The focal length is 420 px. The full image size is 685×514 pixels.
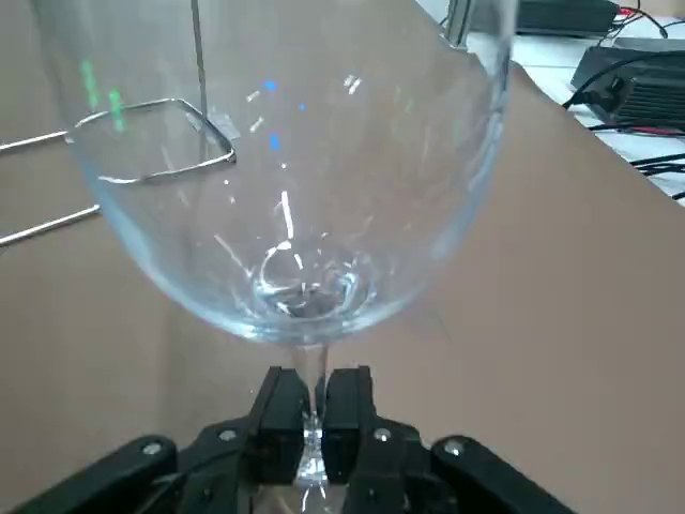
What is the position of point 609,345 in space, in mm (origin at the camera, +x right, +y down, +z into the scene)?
(166, 53, 258)

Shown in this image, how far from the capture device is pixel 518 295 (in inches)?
11.07

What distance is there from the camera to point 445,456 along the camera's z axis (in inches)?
3.78

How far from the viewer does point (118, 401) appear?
20.1 cm

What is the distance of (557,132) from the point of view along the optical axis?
1.533 ft

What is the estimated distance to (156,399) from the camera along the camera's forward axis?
0.667 ft

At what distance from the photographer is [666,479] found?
202 mm

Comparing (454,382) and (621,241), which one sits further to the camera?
(621,241)

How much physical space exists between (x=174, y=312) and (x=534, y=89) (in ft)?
1.760

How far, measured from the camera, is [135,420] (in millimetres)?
195

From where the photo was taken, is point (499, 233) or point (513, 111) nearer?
point (499, 233)

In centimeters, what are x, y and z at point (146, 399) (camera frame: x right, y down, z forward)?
(-9.8, 6.8, 20.3)

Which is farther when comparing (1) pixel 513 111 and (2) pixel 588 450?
(1) pixel 513 111

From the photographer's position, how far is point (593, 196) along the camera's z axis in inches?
14.97

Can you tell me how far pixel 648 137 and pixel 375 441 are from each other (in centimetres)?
55.8

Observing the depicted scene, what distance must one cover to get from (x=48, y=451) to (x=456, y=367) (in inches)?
8.00

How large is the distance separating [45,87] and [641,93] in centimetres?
66.6

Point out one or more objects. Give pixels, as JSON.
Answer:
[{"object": "clear goblet", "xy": [290, 172]}]
